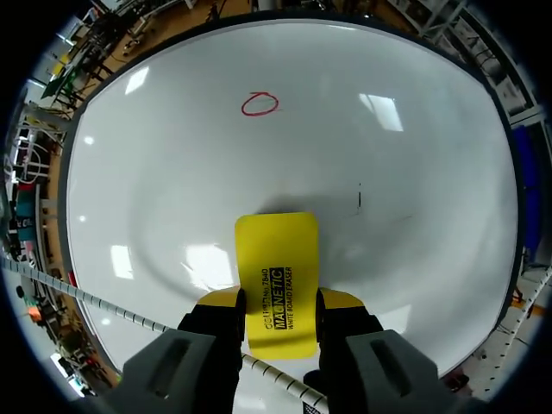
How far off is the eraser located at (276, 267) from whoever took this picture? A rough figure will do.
0.10 m
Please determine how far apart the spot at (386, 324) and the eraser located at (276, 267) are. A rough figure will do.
0.13 m
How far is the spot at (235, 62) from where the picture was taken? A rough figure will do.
0.14 m
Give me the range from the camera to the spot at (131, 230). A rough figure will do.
0.14 m
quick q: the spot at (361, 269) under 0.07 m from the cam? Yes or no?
no
